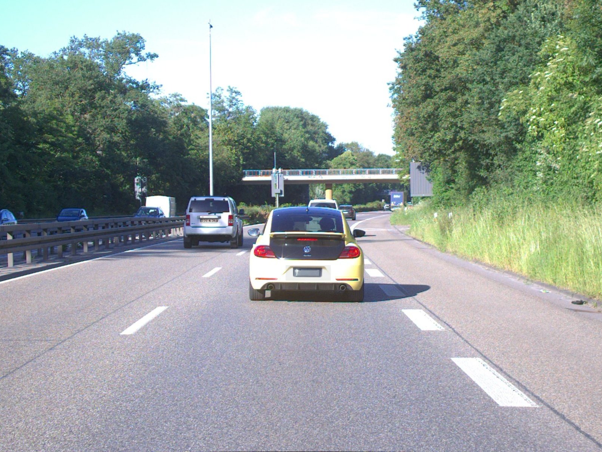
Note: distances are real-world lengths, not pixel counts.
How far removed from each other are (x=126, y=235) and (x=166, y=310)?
2880 cm

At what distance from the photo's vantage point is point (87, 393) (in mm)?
10287

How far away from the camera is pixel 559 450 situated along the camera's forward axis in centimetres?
812

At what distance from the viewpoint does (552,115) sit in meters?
41.9

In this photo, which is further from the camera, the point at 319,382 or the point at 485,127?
the point at 485,127

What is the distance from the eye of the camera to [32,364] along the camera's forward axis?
39.1 feet

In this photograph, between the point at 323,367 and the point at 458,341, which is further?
the point at 458,341

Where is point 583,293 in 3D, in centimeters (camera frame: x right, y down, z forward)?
(476, 113, 2175)

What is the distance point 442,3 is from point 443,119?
5.42 m

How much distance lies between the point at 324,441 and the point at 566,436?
1622 mm

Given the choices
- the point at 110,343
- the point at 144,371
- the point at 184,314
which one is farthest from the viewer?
the point at 184,314

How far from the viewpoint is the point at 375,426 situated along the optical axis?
29.2 feet

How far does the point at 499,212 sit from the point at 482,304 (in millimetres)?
17990

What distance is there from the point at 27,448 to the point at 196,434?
3.76 feet

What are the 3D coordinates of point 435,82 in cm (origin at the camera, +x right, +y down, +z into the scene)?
(615, -651, 5889)

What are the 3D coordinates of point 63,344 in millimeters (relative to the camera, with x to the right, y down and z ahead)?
(-2509, 1242, 13625)

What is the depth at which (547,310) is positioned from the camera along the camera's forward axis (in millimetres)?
18687

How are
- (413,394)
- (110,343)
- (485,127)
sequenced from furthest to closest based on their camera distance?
(485,127), (110,343), (413,394)

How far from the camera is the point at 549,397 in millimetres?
10354

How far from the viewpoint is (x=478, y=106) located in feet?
192

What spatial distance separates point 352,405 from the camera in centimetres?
976

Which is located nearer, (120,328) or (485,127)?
(120,328)

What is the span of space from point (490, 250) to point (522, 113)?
15011mm
